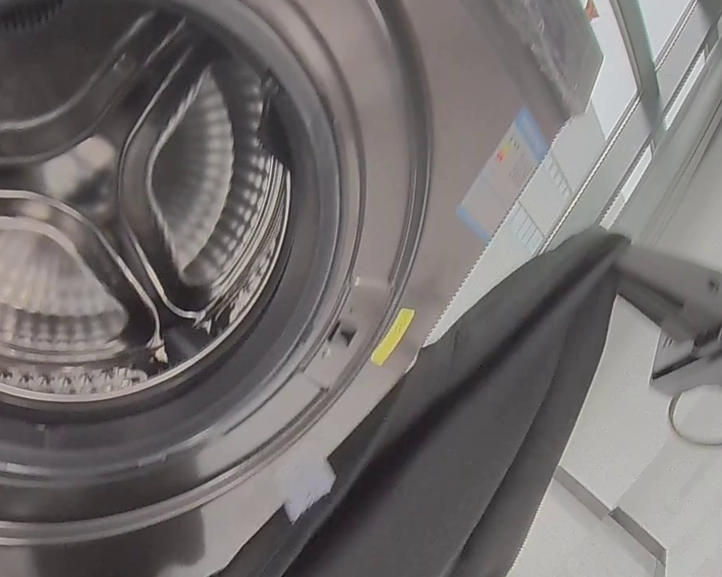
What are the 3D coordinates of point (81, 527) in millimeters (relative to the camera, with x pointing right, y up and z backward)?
(-229, -175, -257)

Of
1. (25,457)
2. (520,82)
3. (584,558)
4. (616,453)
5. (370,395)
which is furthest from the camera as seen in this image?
(616,453)

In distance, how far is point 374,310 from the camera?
1.180 ft

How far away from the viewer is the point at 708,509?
1.563 m

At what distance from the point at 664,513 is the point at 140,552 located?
8.226 ft

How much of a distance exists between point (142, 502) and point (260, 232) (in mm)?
399

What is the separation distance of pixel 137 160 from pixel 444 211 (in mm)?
347

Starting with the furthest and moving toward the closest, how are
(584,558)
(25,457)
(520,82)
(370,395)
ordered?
1. (584,558)
2. (370,395)
3. (520,82)
4. (25,457)

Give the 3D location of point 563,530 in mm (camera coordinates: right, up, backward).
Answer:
(890, -993, -1468)

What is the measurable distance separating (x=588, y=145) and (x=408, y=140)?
1.897 meters

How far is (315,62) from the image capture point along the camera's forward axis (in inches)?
9.88

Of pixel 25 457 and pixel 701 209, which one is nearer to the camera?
pixel 25 457

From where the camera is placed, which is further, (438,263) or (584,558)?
(584,558)

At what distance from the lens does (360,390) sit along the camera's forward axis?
1.264ft

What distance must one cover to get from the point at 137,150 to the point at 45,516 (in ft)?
1.270

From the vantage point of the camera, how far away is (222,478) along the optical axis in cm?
33.2

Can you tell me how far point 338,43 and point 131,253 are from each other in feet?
1.233

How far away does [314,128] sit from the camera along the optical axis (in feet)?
0.861

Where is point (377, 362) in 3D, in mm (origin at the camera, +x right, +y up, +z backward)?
(15, -67, -382)

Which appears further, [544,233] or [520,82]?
[544,233]

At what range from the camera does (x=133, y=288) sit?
516mm

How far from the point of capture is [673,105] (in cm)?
192.4

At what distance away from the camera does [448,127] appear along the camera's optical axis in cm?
31.5
